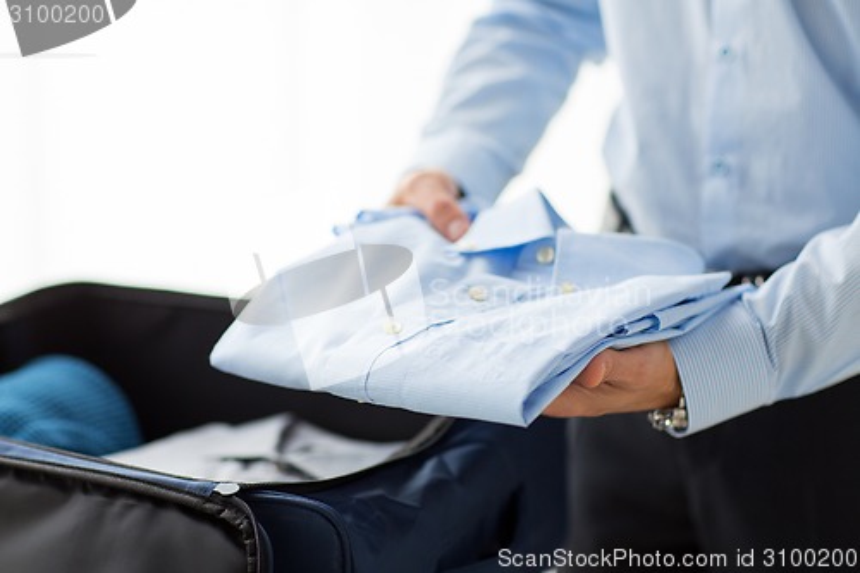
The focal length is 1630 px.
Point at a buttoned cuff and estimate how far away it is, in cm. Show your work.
Pixel: (724, 367)
Endpoints: (707, 427), (742, 300)
Size in pixels = sqrt((742 - 707)^2 + (427 - 300)^2) = 132 px
Physical size ≈ 10.0 cm
Distance from the camera = focal length * physical size / size in pixels = 1630 * 10.0 / 132 = 123.5 cm
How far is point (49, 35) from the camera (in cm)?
151.6
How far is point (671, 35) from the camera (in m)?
1.401
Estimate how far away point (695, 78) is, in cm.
140.3
